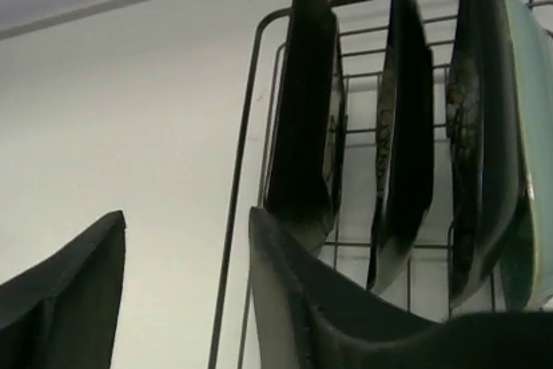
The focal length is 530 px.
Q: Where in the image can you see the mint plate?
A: column 544, row 159
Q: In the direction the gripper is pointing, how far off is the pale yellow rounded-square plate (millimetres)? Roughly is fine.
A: No pale yellow rounded-square plate in view
